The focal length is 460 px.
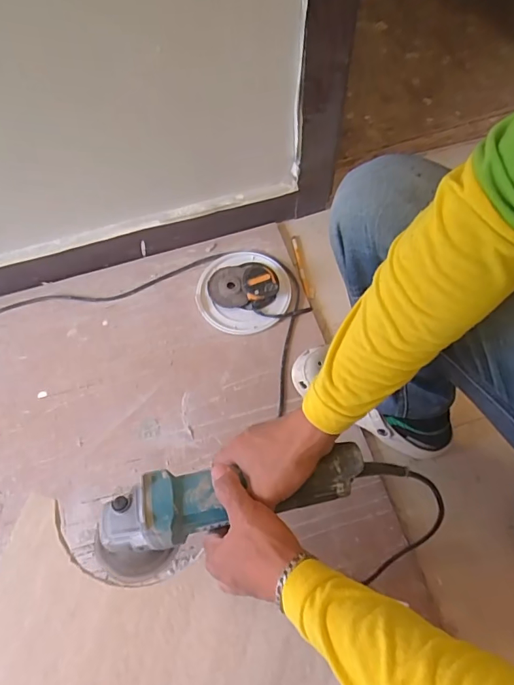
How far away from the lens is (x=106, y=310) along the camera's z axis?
862mm

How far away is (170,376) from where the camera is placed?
79.4 centimetres

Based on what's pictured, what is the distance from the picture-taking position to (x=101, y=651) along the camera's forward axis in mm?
449

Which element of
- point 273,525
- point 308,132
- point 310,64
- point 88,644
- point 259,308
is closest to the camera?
point 273,525

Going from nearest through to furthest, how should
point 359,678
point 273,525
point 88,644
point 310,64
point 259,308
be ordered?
point 359,678
point 273,525
point 88,644
point 310,64
point 259,308

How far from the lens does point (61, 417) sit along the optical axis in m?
0.776

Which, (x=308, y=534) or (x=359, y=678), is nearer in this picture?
(x=359, y=678)

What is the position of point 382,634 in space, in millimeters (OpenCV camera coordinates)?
(81, 189, 293)

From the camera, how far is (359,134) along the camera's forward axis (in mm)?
1025

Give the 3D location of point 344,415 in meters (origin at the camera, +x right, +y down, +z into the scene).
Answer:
(0.074, 0.062, 0.387)

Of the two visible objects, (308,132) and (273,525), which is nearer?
(273,525)

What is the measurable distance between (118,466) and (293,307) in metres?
0.402

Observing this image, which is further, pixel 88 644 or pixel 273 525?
pixel 88 644

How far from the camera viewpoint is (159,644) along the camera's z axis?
0.448m

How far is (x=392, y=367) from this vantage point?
1.213 ft

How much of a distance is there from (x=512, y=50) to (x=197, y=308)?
99.4 cm

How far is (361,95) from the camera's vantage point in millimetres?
1086

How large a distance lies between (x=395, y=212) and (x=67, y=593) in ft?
1.568

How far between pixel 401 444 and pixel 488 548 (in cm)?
19.4

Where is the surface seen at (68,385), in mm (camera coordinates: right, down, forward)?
(-326, 76, 801)

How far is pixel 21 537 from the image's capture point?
0.482 m

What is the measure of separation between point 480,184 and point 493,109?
93.0 centimetres

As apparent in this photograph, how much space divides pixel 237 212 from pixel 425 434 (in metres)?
0.508
